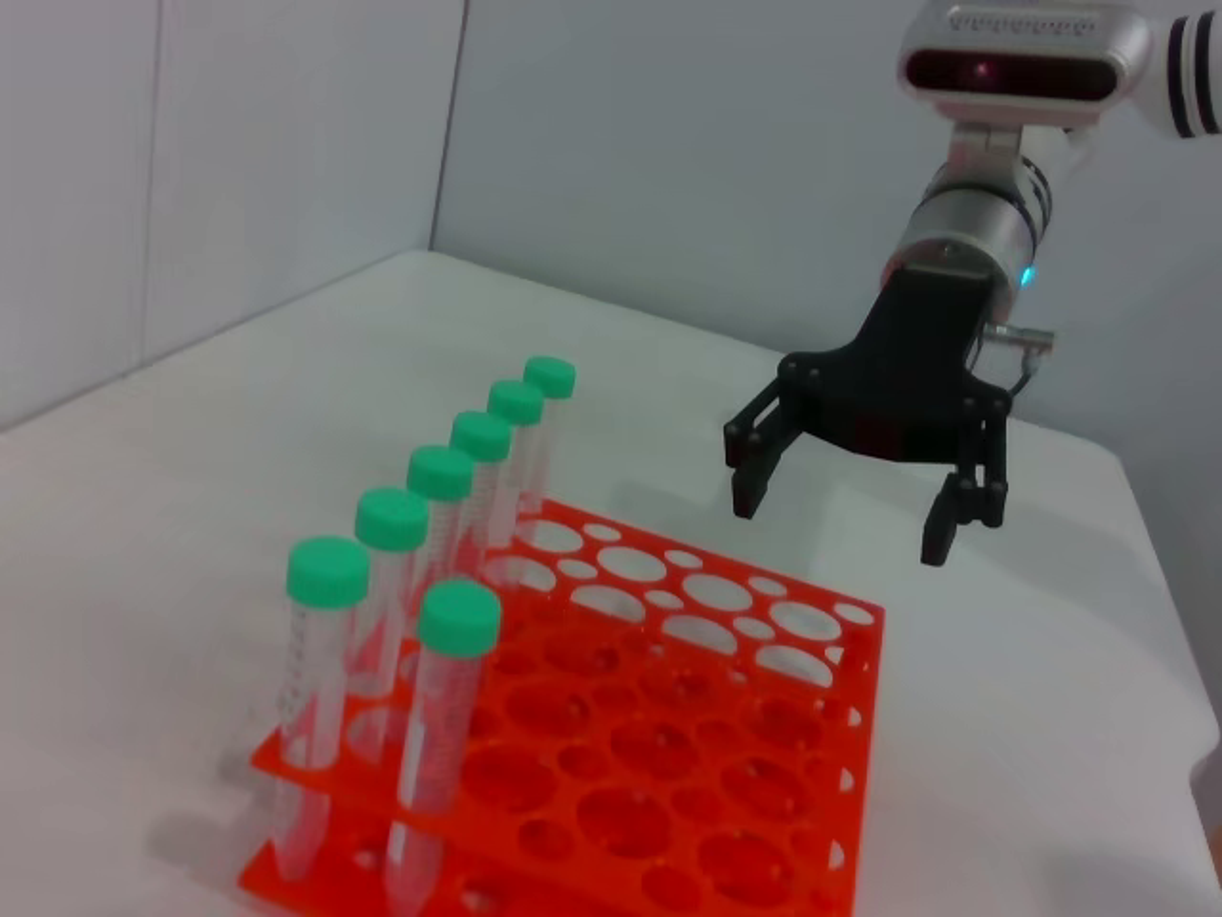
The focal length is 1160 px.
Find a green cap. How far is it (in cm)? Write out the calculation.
Pixel: (461, 612)
Edge pixels: (419, 619), (499, 619)
Span in the image = 499 - 419 = 80 px
Real span ≈ 2.0 cm
Depth = focal length · real span / span in the image = 1160 · 2.0 / 80 = 29.0 cm
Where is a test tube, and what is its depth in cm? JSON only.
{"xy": [329, 568], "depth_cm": 29.6}
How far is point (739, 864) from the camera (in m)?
0.336
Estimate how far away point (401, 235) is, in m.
0.930
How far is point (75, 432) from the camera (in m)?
0.568
